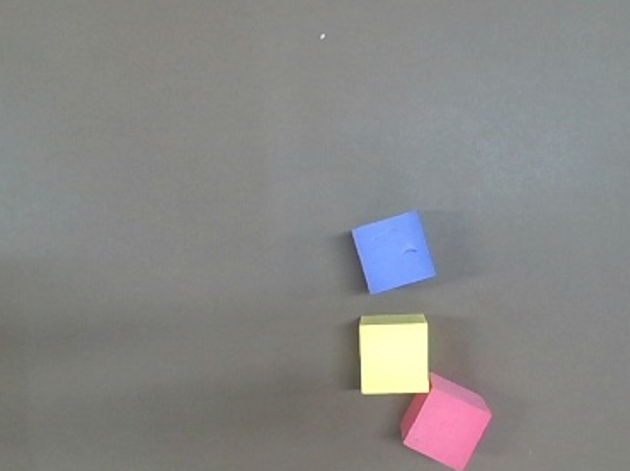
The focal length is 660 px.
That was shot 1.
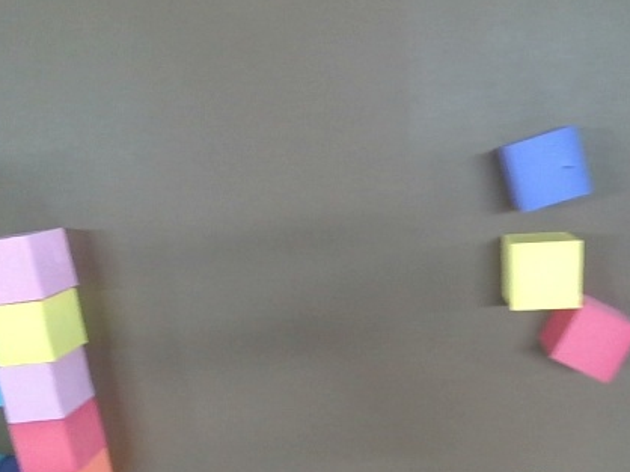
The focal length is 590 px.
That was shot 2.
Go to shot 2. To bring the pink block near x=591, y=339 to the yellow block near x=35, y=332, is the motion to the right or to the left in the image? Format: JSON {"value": "left"}
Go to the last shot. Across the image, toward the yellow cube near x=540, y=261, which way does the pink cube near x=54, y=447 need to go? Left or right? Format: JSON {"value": "right"}
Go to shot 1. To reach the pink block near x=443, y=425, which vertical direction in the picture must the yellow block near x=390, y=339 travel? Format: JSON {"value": "down"}
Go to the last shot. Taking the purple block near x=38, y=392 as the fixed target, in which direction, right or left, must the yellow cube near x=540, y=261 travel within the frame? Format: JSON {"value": "left"}
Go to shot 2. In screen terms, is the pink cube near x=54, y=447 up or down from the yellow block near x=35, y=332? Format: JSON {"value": "down"}
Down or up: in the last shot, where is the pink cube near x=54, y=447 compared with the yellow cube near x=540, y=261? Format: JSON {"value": "down"}
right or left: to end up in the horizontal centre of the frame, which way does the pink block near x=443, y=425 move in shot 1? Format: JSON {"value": "left"}
